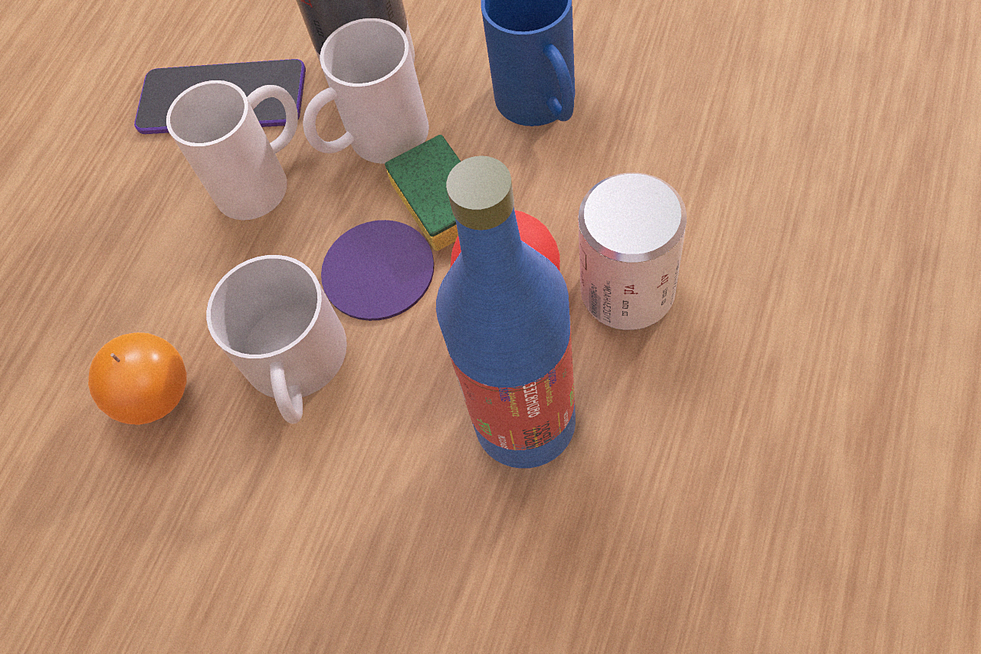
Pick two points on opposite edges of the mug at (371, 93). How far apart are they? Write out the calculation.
Actual size ≈ 11.6 cm
Edges: (360, 155), (386, 21)
Apparent size = √((386 - 360)² + (155 - 21)²) = 136 px
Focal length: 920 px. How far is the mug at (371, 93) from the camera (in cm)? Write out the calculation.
Distance = focal length × actual size / apparent size = 920 × 11.6 / 136 = 78.5 cm
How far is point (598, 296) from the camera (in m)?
0.682
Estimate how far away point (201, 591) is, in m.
0.656
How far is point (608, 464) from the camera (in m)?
0.668
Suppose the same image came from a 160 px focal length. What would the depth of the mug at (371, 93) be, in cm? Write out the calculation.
Distance = focal length × actual size / apparent size = 160 × 11.6 / 136 = 13.6 cm
